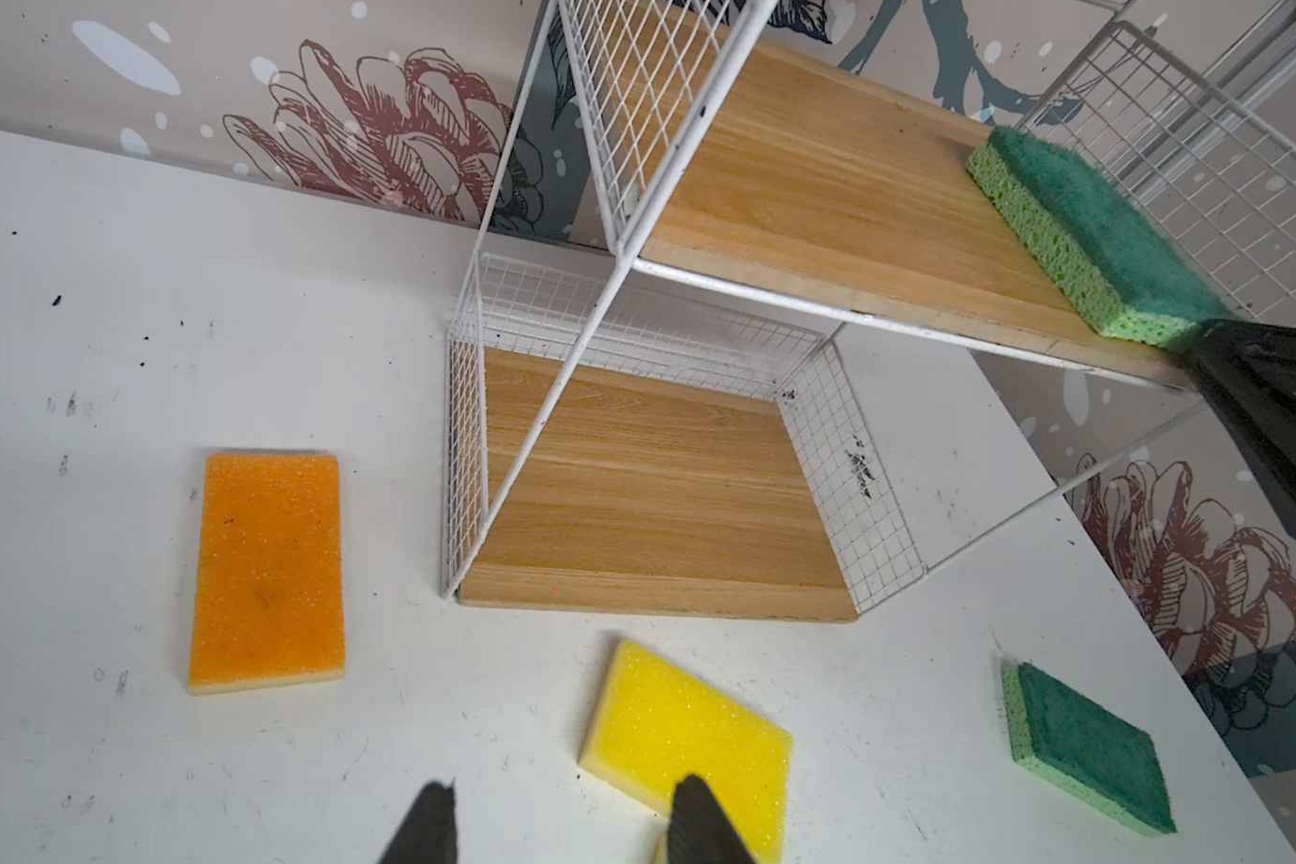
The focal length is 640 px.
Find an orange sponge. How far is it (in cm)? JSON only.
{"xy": [271, 551], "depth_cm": 32.7}
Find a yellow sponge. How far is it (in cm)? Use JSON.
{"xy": [668, 728], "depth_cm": 35.4}
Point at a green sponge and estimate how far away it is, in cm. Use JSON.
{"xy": [1078, 744], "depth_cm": 45.6}
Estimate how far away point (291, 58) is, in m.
0.479
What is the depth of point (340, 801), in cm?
29.6
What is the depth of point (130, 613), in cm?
30.8
